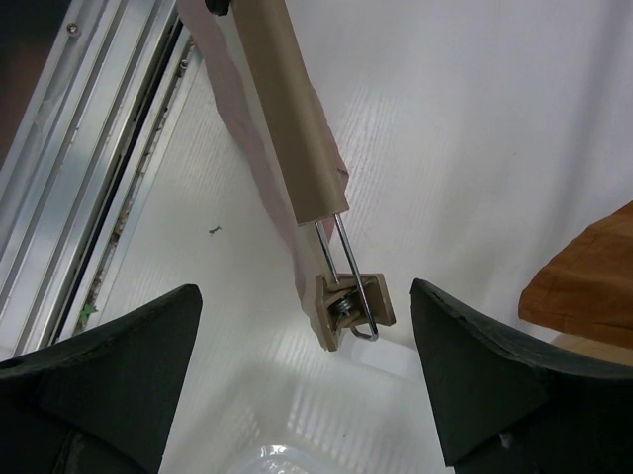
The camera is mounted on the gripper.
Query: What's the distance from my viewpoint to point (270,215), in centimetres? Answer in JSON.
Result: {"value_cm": 38.3}
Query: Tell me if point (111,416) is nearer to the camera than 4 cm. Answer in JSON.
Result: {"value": false}
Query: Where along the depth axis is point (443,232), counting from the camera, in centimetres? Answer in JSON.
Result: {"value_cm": 40.1}
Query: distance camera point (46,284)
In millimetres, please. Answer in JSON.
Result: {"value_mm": 360}
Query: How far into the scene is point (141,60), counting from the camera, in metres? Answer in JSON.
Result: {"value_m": 0.379}
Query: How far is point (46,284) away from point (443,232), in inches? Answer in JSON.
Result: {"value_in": 15.2}
